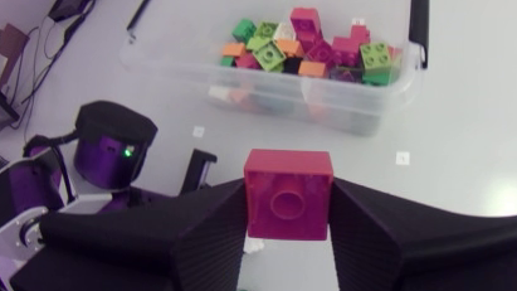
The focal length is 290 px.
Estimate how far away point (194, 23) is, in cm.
35.1
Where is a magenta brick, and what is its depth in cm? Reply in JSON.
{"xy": [287, 174], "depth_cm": 9.6}
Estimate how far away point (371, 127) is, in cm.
29.6
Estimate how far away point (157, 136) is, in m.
0.425
